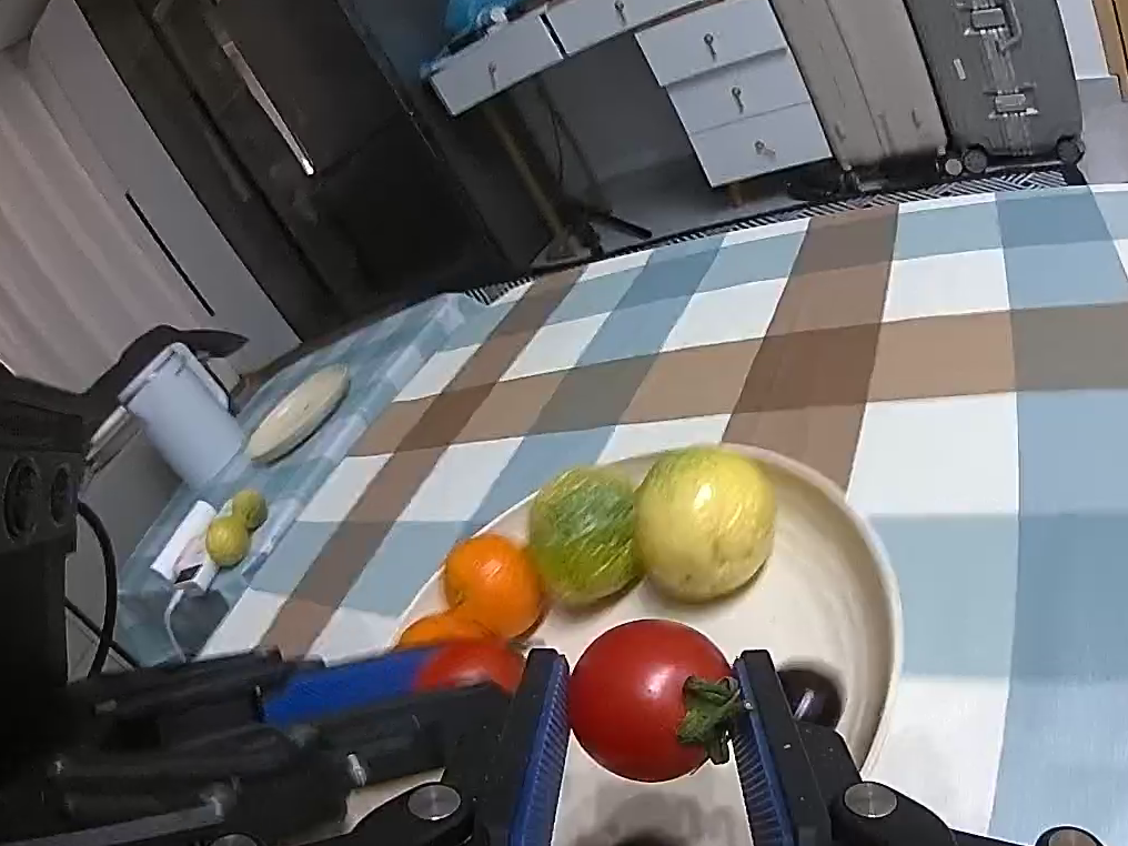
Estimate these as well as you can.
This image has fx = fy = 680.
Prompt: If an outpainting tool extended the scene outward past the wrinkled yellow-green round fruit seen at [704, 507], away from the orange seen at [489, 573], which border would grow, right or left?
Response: right

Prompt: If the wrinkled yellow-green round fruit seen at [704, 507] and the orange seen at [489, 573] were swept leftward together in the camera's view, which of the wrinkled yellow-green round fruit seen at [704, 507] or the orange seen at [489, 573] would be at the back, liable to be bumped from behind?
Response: the wrinkled yellow-green round fruit

